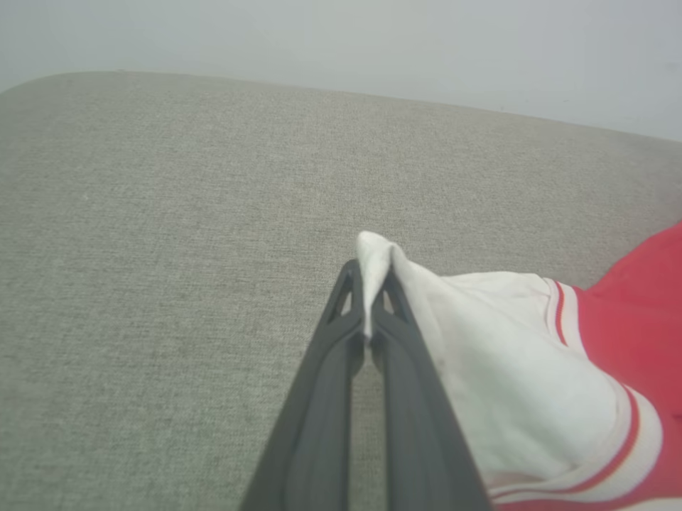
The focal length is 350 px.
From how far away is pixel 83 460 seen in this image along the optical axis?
0.470 feet

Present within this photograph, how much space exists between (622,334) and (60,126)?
0.431 meters

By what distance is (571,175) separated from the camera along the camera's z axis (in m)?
0.297

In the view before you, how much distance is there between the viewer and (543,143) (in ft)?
1.122

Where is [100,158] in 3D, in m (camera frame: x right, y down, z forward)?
(-0.175, -0.071, 0.267)

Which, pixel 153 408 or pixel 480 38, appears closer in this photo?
pixel 153 408

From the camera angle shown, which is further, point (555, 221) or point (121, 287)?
point (555, 221)

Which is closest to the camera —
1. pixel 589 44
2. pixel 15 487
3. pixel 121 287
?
pixel 15 487

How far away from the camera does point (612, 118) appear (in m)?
0.577

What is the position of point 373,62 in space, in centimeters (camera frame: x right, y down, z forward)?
(5.2, -31.0, 53.8)

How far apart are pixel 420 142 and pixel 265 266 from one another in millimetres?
200

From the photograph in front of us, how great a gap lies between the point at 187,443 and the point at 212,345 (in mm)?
42

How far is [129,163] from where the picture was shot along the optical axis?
263 mm

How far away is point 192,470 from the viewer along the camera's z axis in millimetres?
143

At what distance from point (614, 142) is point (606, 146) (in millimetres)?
29

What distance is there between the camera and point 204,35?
0.530m

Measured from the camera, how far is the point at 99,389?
159mm

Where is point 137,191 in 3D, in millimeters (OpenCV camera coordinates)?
(-133, -42, 241)

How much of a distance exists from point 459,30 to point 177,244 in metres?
0.523

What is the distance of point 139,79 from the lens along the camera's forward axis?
38.4 centimetres

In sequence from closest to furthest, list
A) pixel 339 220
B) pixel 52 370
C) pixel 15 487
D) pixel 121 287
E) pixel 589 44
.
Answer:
pixel 15 487
pixel 52 370
pixel 121 287
pixel 339 220
pixel 589 44

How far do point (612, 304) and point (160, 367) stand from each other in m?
0.240

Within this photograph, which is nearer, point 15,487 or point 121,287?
point 15,487
